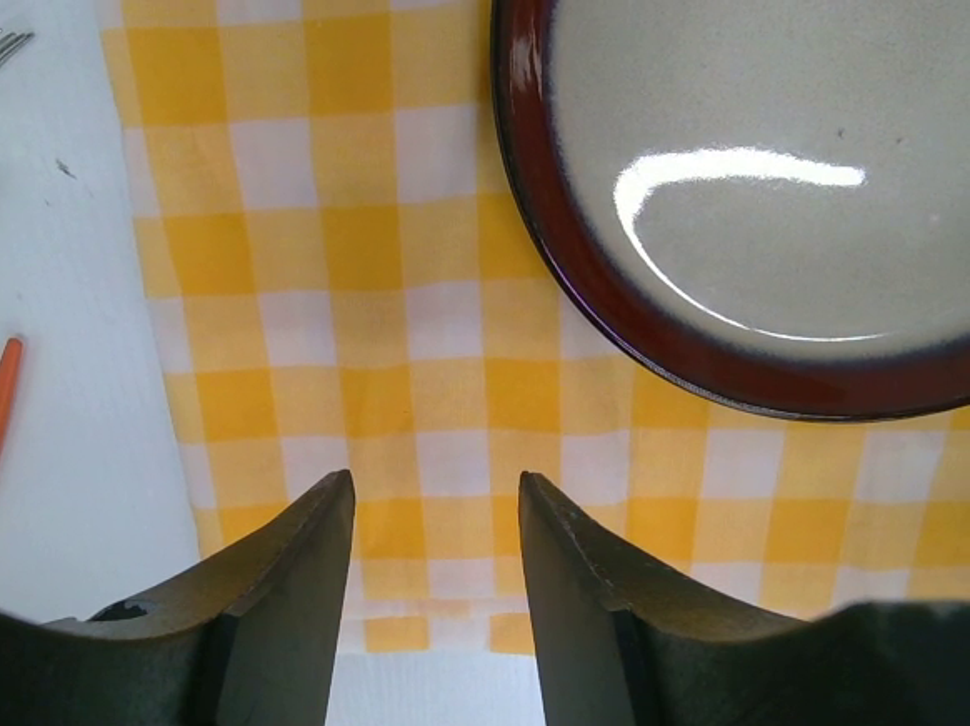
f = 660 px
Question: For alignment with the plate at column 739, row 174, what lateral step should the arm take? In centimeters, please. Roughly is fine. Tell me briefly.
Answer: Roughly 8 cm right for the plate at column 739, row 174.

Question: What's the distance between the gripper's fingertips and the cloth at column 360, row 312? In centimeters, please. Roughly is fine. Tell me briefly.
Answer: Around 8 cm, I'd say.

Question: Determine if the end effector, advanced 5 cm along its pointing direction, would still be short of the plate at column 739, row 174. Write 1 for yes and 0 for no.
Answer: 1

